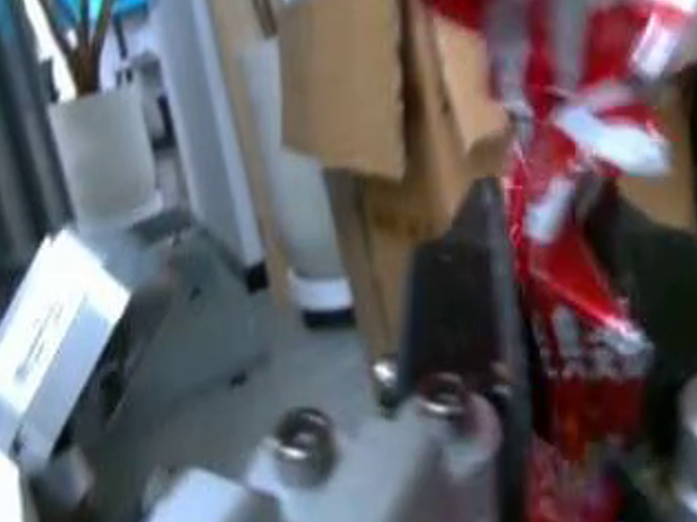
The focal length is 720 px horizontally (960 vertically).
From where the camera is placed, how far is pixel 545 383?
11.2 centimetres

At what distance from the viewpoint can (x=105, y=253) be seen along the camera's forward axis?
20.8cm

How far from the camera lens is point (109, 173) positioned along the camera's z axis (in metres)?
3.076

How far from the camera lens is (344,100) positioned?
0.905 m

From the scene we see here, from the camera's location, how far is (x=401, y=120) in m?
0.766

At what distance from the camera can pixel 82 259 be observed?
0.666 ft
